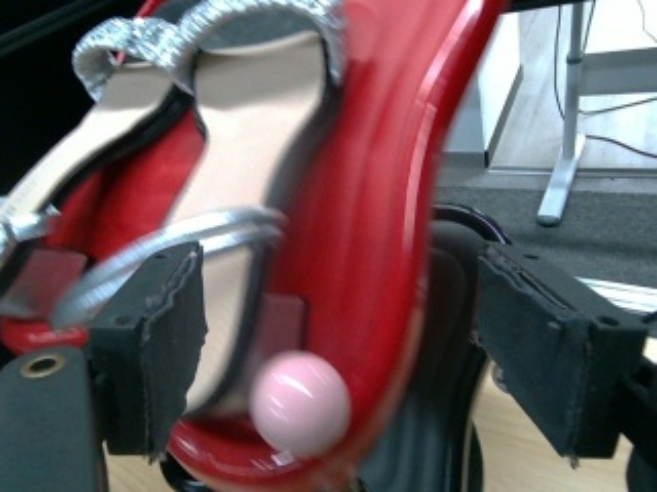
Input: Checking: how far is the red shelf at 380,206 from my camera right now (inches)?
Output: 7.3in.
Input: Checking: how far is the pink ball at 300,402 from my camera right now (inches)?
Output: 5.5in.
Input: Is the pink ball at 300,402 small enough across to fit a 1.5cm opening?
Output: No.
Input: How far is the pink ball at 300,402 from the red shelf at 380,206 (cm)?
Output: 8.6cm.
